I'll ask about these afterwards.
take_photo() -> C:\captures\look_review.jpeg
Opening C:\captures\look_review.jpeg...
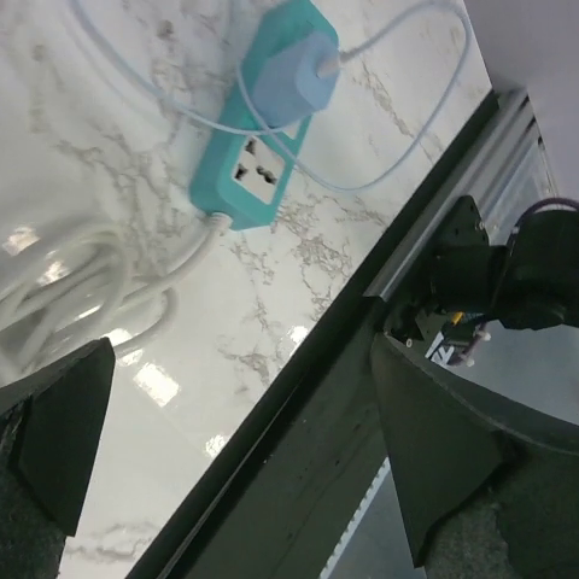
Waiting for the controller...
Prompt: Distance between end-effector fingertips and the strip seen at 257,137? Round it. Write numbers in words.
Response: Eighteen centimetres

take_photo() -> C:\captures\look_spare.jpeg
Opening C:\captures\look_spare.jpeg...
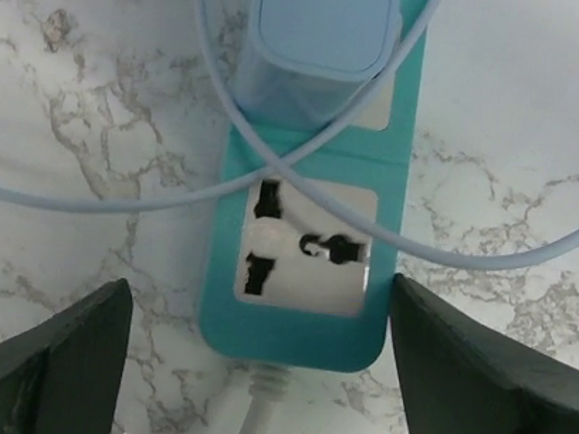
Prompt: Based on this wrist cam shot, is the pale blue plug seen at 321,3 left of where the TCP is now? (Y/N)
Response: N

